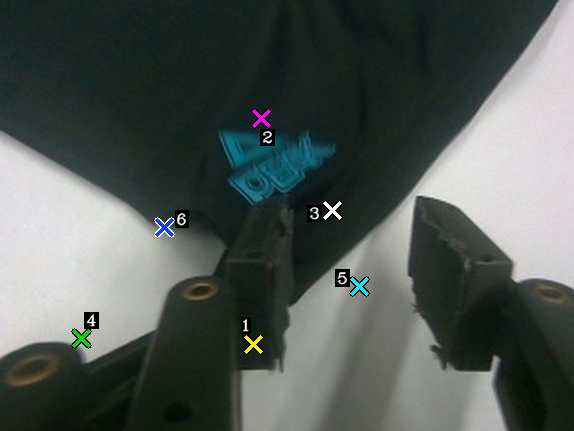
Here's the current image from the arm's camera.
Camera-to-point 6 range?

about 12.0 cm

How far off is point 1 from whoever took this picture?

about 7.2 cm

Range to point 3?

about 11.0 cm

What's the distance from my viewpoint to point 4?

about 11.3 cm

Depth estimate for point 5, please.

about 11.5 cm

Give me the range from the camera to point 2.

about 13.2 cm

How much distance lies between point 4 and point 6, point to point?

about 3.8 cm

